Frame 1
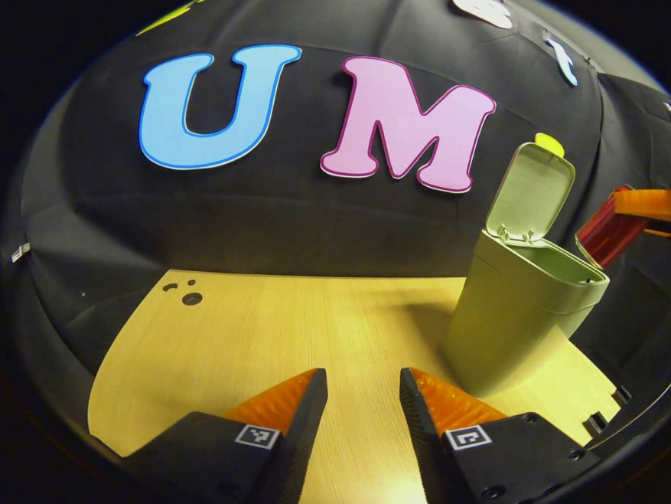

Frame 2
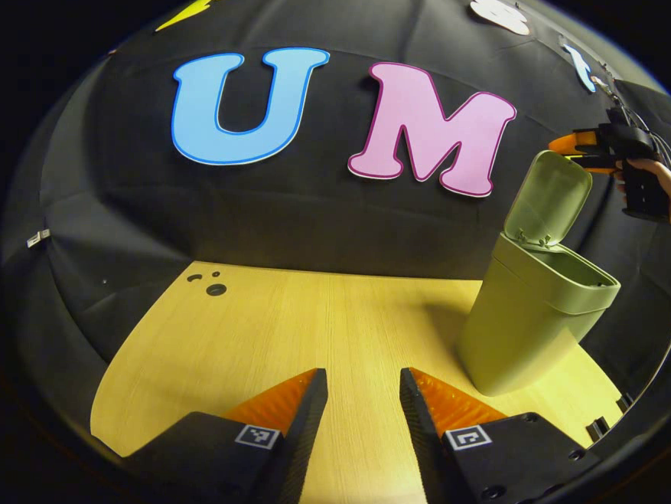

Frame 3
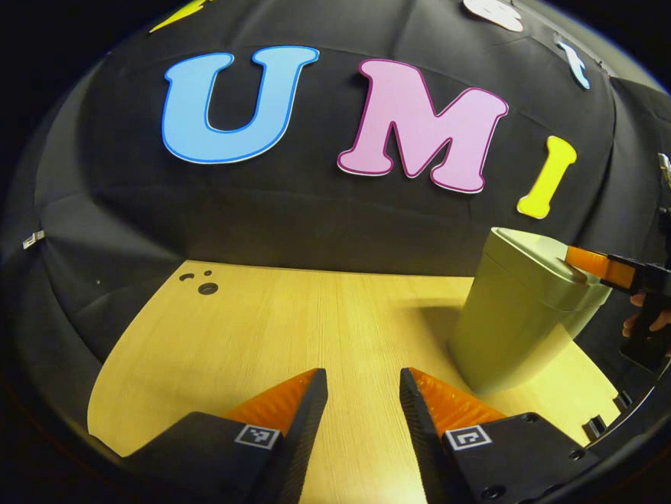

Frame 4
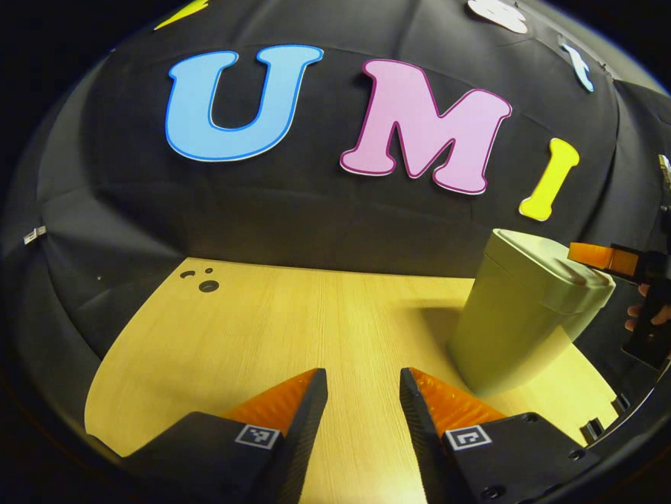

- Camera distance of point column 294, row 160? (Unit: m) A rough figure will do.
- 0.46 m
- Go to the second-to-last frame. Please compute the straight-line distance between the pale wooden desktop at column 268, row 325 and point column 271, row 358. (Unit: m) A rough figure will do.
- 0.09 m
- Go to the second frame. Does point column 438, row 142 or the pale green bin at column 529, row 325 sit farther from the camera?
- Point column 438, row 142
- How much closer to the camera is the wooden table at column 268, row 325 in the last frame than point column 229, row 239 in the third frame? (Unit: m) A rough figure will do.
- 0.12 m
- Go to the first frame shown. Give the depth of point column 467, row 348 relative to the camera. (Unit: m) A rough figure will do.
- 0.34 m
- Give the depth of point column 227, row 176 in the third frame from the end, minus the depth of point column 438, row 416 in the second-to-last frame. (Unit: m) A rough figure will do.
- 0.39 m
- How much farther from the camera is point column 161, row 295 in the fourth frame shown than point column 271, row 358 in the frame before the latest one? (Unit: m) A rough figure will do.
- 0.11 m
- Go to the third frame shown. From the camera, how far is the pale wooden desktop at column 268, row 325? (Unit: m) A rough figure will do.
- 0.46 m
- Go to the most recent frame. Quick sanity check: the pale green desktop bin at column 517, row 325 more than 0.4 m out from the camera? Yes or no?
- No
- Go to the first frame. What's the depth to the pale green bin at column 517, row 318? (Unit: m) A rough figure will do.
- 0.24 m
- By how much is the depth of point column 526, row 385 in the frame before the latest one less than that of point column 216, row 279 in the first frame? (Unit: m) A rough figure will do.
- 0.30 m
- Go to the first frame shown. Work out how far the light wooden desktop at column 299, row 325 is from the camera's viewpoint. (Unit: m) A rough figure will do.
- 0.48 m
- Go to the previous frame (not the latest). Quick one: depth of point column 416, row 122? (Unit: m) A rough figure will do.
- 0.42 m
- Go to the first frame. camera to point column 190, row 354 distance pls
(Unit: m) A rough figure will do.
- 0.36 m
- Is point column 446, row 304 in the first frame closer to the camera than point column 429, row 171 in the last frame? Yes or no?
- No
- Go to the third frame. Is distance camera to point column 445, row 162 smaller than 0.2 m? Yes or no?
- No
